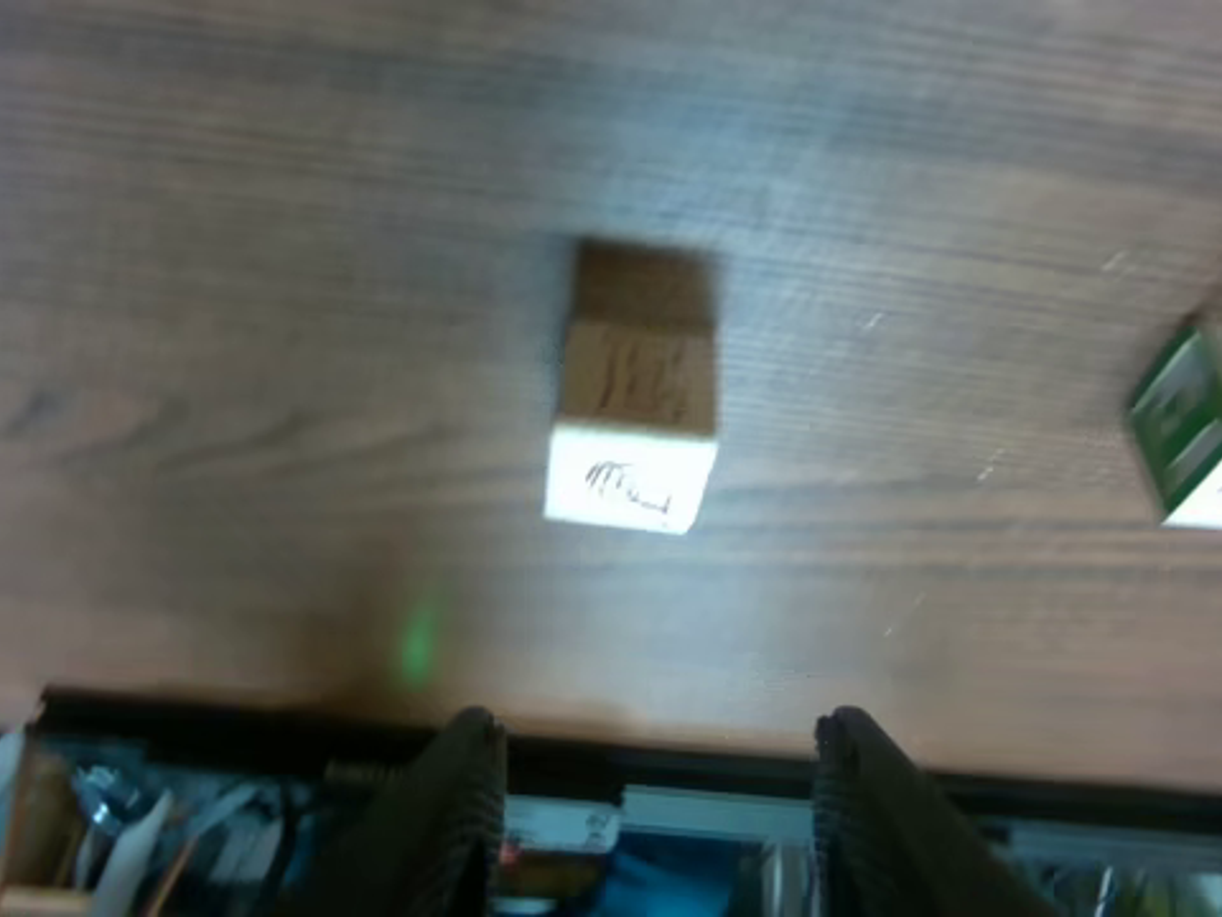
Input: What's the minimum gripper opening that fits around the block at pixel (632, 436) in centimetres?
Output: Approximately 2.8 centimeters
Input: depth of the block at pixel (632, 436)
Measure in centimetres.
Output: Approximately 15.0 centimeters
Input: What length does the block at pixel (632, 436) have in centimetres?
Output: Approximately 4.0 centimeters
